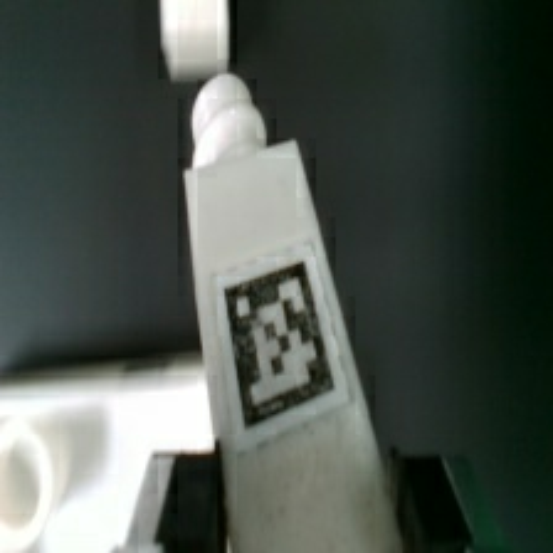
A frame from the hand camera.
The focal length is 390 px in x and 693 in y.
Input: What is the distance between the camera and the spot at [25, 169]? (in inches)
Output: 7.9 in
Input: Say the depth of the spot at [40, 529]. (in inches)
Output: 7.8 in
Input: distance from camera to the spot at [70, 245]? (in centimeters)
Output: 20.3 cm
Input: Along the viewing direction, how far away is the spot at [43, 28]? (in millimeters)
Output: 202 mm
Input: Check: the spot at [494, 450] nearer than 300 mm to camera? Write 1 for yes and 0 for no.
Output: 1
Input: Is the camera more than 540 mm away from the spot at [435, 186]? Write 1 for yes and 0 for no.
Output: 0
